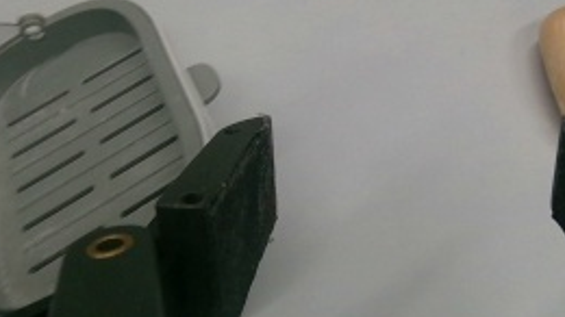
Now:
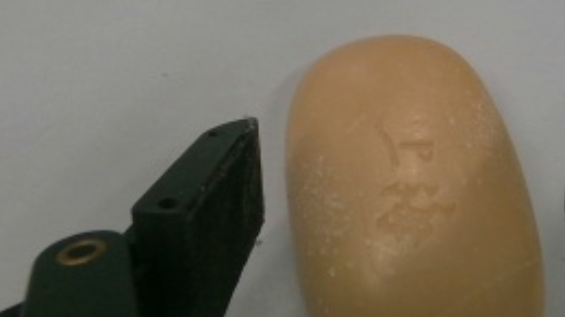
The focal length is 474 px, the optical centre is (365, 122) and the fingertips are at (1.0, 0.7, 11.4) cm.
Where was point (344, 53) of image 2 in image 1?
[564, 6]
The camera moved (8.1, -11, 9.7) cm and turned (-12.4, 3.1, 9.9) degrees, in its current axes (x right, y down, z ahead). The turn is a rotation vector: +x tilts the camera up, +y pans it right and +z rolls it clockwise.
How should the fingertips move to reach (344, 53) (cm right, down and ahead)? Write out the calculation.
Match in image 1: (564, 6)
Lens distortion: small
Corrected for the turn = (564, 6) rotated by (12.4, -3.1, -9.9) degrees = (517, -140)
Parallax in y = -140 - 53 = -193 px
Pixels from centre = -140 - 122 = -262 px
Depth = (focal length * move down - pixels from centre * move ahead) / parallax = (474 * (-11) - (-262) * 9.7) / (-193) = (-5214 - (-2541.4)) / (-193) = -2672.6 / (-193) = 13.8 cm
Right of the camera = (x - centre x) * depth / focal length = (344 - 365) * 13.8 / 474 = -0.6 cm
Down from the camera = (y - centre y) * depth / focal length = (53 - 122) * 13.8 / 474 = -2.0 cm
From the fingertips = (right, down, depth) - fingertips = (-0.6, -2.0, 13.8) - (1.0, 0.7, 11.4) = (-1.6, -2.7, 2.4) cm
Between the fingers? no
